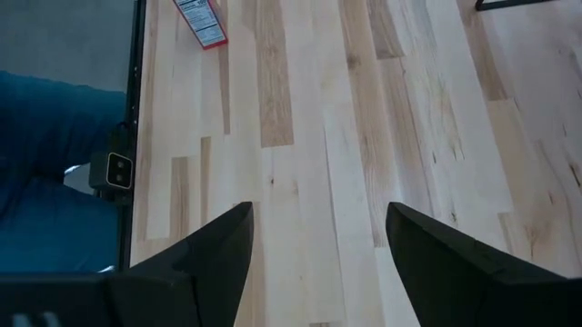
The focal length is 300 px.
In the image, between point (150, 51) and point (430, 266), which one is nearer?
point (430, 266)

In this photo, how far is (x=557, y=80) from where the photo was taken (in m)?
0.394

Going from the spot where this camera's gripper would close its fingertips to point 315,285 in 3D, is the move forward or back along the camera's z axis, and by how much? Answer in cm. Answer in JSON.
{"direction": "forward", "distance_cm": 25.0}

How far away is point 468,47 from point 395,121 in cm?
15.8

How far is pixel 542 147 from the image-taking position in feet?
1.225

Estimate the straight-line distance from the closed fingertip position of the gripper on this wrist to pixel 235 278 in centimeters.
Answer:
4.0

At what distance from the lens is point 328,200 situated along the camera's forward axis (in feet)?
1.261

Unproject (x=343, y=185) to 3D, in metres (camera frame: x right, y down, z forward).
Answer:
(0.065, 0.027, 0.387)

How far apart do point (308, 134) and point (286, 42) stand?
0.158m

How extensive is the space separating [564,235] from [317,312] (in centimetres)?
30.6

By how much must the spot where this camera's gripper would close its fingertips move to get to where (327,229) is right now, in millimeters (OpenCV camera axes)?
(33, 63, 266)

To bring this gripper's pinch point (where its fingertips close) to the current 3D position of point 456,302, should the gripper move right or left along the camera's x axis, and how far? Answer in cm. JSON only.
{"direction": "right", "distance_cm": 2.7}

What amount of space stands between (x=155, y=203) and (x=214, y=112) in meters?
0.155

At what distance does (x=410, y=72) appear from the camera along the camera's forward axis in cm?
42.0

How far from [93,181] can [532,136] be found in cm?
56.4

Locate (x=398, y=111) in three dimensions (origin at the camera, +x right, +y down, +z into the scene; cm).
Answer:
(14.5, -7.5, 40.6)

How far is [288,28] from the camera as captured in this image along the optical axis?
0.461 m

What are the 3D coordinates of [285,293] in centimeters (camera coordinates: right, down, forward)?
(-1.0, 15.8, 36.0)

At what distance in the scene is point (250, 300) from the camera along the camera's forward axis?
0.362 metres

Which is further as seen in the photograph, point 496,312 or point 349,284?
point 349,284

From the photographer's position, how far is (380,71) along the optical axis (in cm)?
42.5

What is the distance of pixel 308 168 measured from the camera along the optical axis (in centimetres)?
39.8

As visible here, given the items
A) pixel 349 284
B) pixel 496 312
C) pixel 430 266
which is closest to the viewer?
pixel 496 312

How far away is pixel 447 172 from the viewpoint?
378mm

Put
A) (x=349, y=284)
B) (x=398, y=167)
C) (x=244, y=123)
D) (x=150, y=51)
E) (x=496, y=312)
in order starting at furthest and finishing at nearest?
(x=150, y=51) → (x=244, y=123) → (x=398, y=167) → (x=349, y=284) → (x=496, y=312)

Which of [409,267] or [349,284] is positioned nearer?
[409,267]

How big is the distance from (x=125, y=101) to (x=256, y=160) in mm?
235
